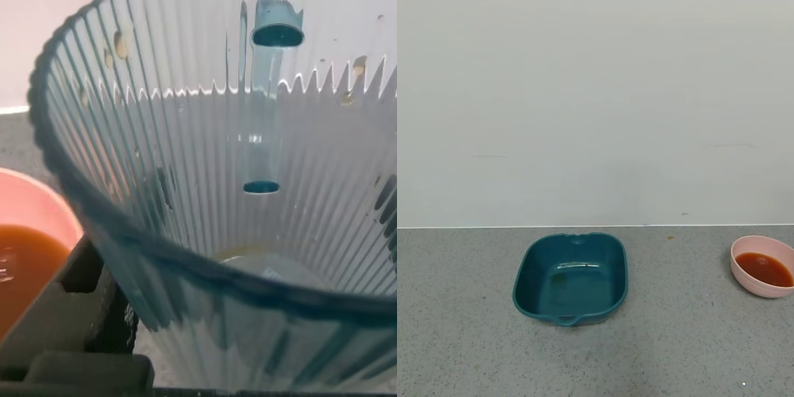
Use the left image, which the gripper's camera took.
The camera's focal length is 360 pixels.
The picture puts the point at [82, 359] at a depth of 2.5 inches.
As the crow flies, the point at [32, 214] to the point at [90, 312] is 6.2 inches.
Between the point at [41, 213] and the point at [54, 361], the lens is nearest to the point at [54, 361].
